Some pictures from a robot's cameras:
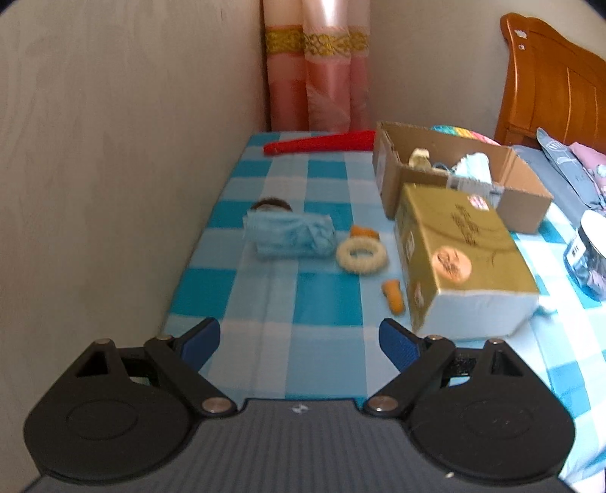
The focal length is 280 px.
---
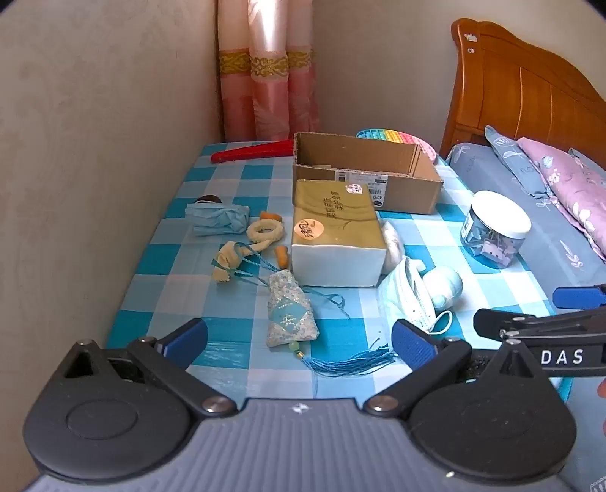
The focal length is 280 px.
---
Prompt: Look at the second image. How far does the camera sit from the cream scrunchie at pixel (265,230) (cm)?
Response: Approximately 38.1 centimeters

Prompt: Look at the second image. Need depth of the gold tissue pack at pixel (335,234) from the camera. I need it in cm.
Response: Approximately 28.4 centimeters

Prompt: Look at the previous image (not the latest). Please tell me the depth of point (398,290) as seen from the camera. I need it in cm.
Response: Approximately 22.4 centimeters

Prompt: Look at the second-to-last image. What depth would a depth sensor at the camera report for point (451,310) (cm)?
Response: Approximately 16.9 centimeters

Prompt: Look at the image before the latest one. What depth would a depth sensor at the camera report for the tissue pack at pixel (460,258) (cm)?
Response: Approximately 17.6 centimeters

